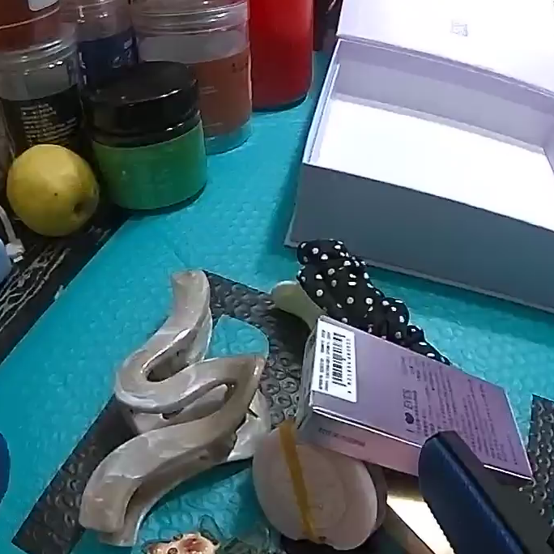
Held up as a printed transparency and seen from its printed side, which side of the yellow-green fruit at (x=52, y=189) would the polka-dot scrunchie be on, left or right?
right
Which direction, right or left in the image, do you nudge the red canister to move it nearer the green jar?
left
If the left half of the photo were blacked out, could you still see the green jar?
no
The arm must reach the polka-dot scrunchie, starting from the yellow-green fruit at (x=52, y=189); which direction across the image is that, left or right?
right
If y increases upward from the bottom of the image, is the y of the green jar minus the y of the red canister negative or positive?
negative
